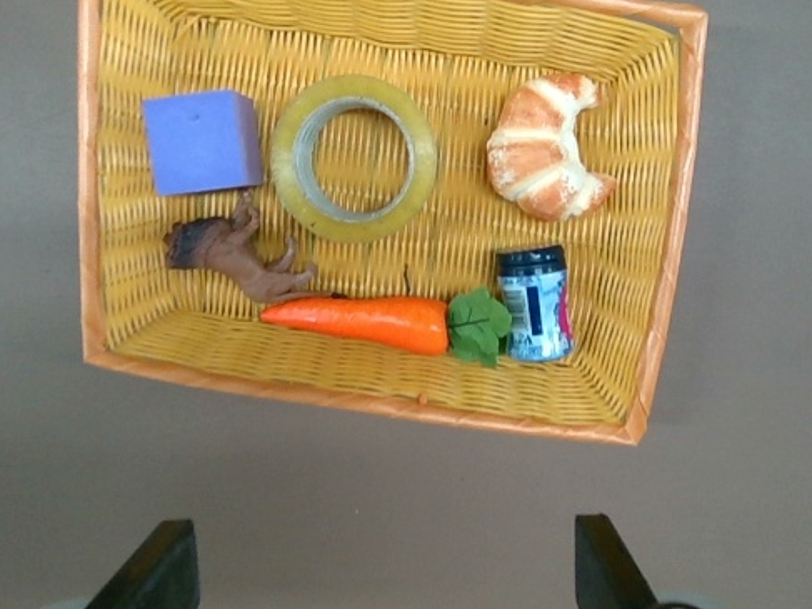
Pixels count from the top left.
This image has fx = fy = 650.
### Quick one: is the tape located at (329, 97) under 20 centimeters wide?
yes

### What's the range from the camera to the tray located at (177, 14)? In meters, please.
The camera is 0.454 meters from the tray located at (177, 14).

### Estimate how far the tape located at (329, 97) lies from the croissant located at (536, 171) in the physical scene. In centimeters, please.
That's roughly 14.5 centimeters.

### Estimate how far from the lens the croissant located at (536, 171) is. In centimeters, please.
About 42.8 centimeters.

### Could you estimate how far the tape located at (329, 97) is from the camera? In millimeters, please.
About 425 millimeters.

